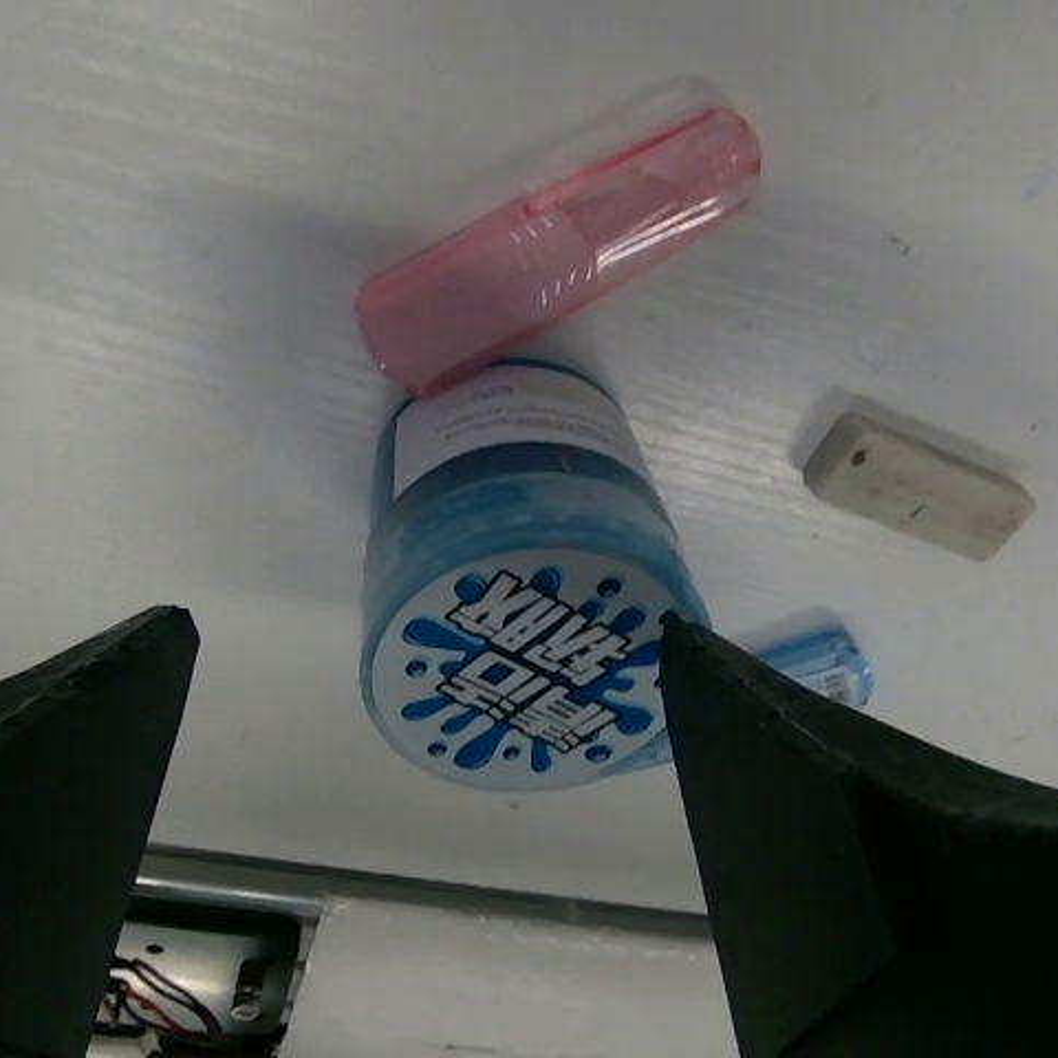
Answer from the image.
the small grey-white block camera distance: 202 millimeters.
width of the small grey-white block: 21 millimeters.
